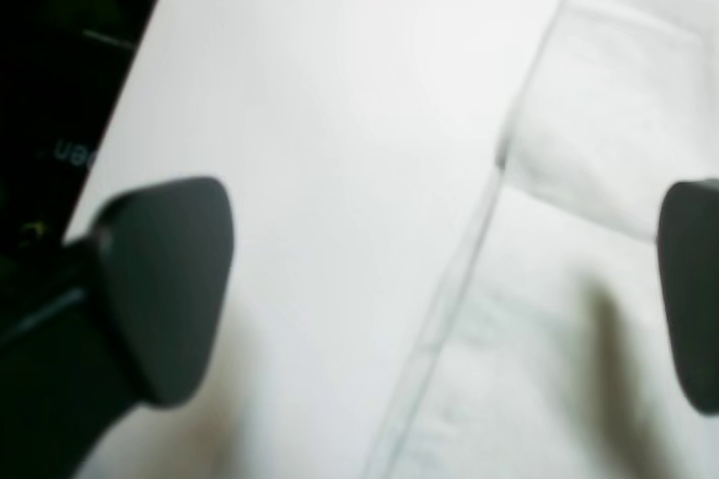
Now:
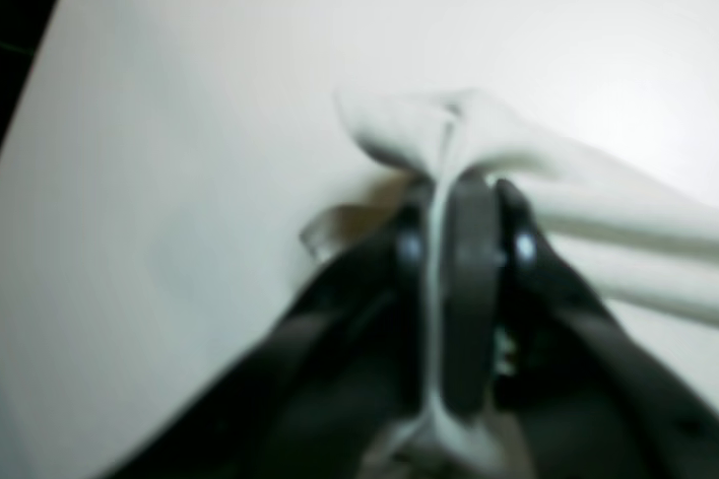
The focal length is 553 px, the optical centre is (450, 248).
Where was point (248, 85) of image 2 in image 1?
[345, 103]
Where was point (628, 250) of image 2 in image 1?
out of view
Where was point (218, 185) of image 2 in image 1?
[311, 213]
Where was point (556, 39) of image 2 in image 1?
[710, 48]
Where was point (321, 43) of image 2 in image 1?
[427, 55]
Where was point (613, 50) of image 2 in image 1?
out of view
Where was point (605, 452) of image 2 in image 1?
on the gripper
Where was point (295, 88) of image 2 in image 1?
[396, 106]
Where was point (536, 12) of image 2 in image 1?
[685, 17]
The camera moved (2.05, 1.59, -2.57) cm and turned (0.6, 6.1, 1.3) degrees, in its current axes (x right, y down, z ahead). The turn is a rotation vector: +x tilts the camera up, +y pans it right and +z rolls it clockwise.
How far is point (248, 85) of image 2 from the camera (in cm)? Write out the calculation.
Same point in image 1: (345, 103)
Lens distortion: small
Corrected for the turn = (345, 103) rotated by (-0.6, -6.1, -1.3) degrees = (280, 109)
Disparity in x = 280 - 248 = 32 px
Pixels from centre = 280 - 450 = -170 px
Depth = (focal length · move right - pixels from centre · move ahead) / disparity = (553 · 2.05 - (-170) · (-2.57)) / 32 = (1133.65 - 436.9) / 32 = 696.75 / 32 = 21.8 cm
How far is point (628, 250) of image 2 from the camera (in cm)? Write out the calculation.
Same point in image 1: out of view, so can't triangulate
Depth by eye ≈ 16.3 cm
